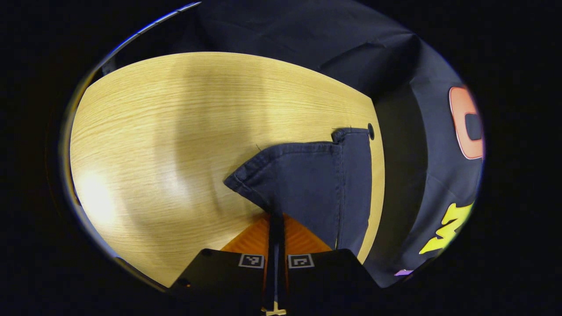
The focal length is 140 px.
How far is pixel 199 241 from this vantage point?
0.394 feet

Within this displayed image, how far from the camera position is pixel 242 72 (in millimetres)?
150

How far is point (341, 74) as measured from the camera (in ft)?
1.562

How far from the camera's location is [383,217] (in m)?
0.461

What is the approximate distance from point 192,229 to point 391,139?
0.656 m

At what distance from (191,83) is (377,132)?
574 millimetres

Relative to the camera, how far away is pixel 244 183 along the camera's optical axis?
15.2cm

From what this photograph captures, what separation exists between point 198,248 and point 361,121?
46.4 centimetres

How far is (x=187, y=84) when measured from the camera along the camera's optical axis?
0.111 m

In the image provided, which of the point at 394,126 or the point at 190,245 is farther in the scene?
the point at 394,126

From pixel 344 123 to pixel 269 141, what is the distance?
0.645 feet

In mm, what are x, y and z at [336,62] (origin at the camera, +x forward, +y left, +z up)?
(415, -236, 468)

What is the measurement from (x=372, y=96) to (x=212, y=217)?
26.46 inches

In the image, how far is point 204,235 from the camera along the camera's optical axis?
0.414 ft

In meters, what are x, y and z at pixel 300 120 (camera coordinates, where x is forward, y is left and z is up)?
(0.202, -0.031, 0.068)

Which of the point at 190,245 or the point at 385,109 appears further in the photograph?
the point at 385,109

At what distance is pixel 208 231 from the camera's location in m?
0.129

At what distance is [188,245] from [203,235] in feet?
0.085

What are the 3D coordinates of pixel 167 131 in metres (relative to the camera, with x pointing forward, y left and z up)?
(0.112, 0.123, 0.035)

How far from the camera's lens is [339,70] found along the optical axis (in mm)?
465

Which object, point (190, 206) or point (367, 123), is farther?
point (367, 123)
